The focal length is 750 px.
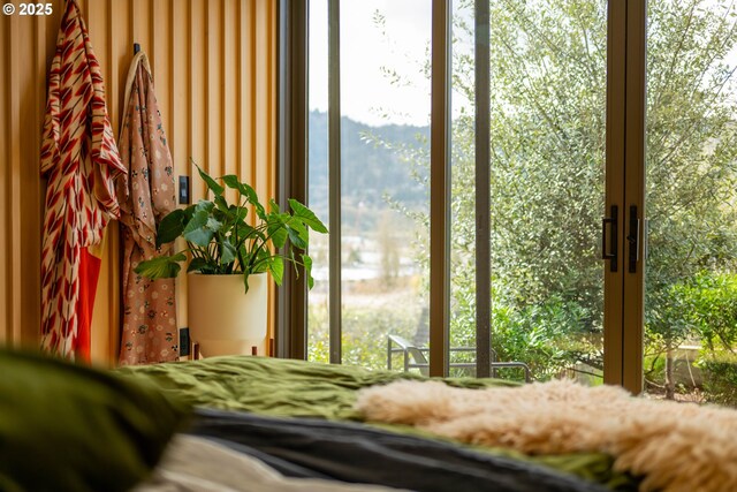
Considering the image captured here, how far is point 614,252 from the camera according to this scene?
311cm

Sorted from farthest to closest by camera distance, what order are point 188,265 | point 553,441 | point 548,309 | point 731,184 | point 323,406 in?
point 188,265, point 548,309, point 731,184, point 323,406, point 553,441

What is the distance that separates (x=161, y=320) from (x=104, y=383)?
300 cm

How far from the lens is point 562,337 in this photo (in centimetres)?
332

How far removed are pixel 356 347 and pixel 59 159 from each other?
76.5 inches

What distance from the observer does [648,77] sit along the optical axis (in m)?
3.02

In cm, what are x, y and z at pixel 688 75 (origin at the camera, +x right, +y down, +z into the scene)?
(125, -67, 293)

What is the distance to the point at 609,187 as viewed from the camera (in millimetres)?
3113

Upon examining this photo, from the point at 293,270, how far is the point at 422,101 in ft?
4.57

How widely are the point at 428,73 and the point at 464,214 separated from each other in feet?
2.59

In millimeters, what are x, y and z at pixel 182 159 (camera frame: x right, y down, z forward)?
(-1021, -474, 4105)

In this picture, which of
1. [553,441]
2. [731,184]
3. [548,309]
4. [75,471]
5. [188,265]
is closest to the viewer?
[75,471]

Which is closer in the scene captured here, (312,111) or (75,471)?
(75,471)

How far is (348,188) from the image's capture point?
4387 millimetres

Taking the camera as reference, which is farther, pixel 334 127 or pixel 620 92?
pixel 334 127

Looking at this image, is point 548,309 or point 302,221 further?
point 302,221

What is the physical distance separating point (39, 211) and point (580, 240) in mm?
2412

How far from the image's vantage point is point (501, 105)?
11.6 feet

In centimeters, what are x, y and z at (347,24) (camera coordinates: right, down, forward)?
(-12, -129, 436)

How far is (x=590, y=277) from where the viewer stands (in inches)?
127

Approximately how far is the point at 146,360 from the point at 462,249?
5.62 ft

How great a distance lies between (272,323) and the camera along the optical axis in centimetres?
464

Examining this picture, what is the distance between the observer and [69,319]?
3.31 m
